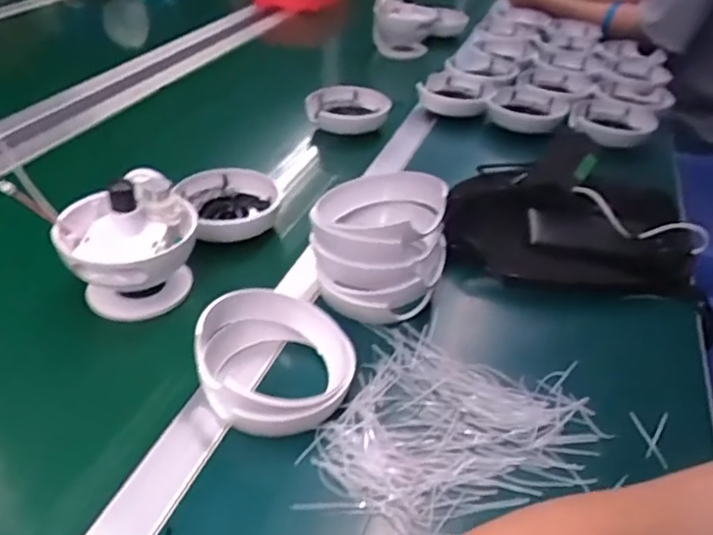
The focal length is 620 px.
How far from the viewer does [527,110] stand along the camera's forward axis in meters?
0.96

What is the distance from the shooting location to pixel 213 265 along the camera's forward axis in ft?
2.27

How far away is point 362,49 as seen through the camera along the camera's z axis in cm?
125.2

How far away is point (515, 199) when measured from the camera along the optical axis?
2.353 feet

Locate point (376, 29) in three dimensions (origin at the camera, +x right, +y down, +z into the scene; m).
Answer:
(0.039, -0.466, 1.221)

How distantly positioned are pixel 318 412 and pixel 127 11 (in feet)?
4.88

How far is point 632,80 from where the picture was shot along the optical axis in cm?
104.1

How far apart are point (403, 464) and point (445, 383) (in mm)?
91

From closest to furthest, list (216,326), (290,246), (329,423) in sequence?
(329,423)
(216,326)
(290,246)

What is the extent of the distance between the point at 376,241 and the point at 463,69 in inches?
24.75

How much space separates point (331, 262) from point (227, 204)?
0.22 metres

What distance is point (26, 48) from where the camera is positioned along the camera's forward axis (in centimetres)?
187.6

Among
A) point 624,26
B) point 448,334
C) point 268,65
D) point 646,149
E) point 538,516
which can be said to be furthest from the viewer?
point 268,65

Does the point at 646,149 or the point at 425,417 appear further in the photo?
the point at 646,149

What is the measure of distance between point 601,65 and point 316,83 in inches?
29.28

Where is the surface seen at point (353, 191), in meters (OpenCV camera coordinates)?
(-0.003, -0.073, 0.602)

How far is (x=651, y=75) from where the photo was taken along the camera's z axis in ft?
3.47

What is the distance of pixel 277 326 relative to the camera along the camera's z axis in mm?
530

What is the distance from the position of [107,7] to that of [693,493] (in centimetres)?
170.6

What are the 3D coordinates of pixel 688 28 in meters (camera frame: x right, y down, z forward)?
(0.667, -0.480, 1.249)

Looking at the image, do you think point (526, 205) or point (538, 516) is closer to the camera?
point (538, 516)

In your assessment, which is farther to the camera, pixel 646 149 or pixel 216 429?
pixel 646 149

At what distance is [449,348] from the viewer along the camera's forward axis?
547mm
